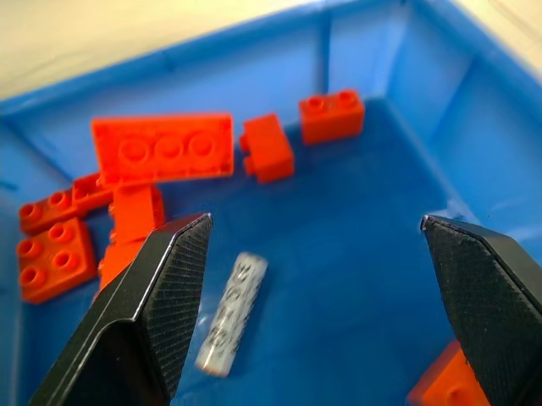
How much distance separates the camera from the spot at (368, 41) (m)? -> It's roughly 0.168 metres from the lens.
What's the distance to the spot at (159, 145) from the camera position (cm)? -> It's 15.2 centimetres away.
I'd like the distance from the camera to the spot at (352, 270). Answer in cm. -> Around 14.7 centimetres.
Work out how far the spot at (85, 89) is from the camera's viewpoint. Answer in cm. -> 14.0 centimetres or so.
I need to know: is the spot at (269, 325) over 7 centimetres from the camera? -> yes
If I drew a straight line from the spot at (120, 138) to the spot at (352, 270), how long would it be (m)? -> Around 0.118 metres, point to point.
